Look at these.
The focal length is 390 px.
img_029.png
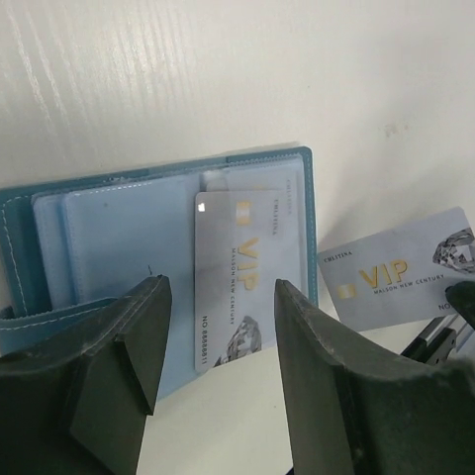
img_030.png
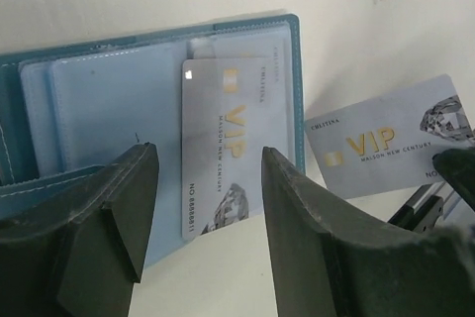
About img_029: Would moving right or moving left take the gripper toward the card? Right.
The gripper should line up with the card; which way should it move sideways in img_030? Right.
